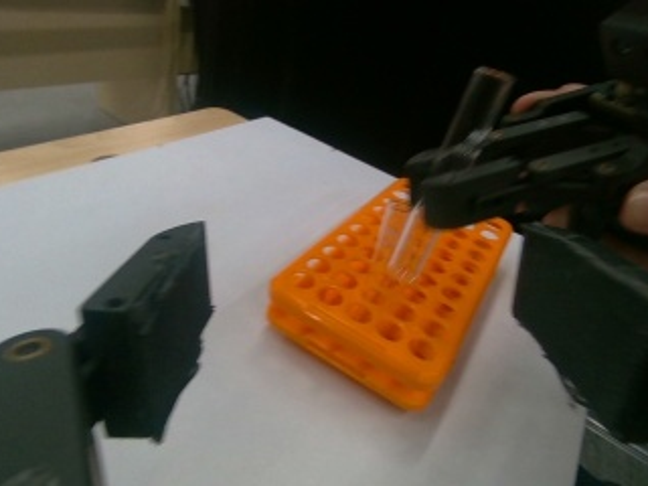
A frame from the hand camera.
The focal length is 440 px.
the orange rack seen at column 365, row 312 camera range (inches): 11.4
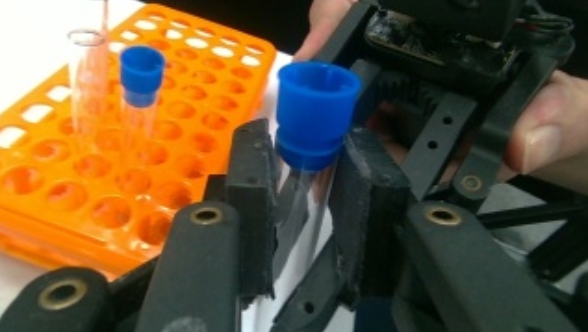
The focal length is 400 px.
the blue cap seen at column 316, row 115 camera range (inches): 3.5
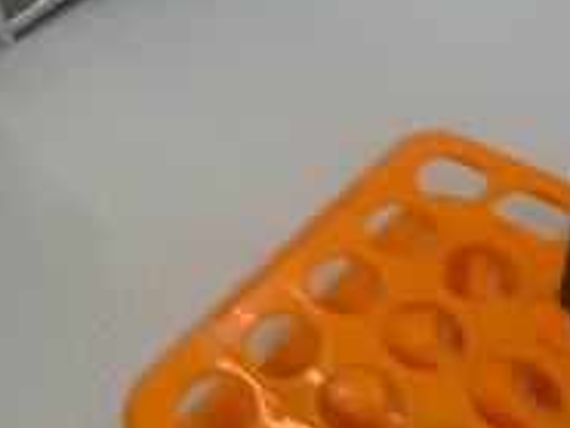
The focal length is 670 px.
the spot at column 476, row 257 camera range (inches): 6.8
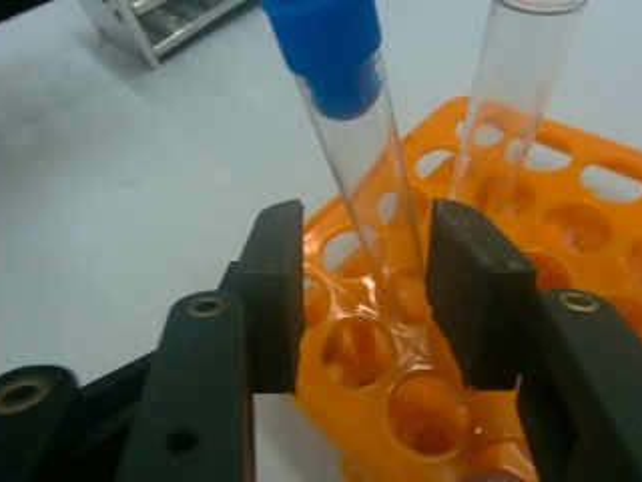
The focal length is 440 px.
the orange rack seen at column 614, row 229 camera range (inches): 4.6
